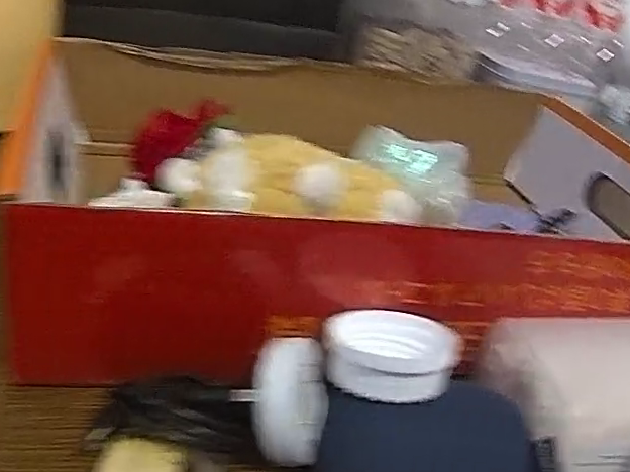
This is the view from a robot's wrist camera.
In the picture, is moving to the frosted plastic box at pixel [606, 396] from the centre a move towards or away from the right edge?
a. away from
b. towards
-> b. towards
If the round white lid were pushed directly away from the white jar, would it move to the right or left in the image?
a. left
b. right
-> a. left
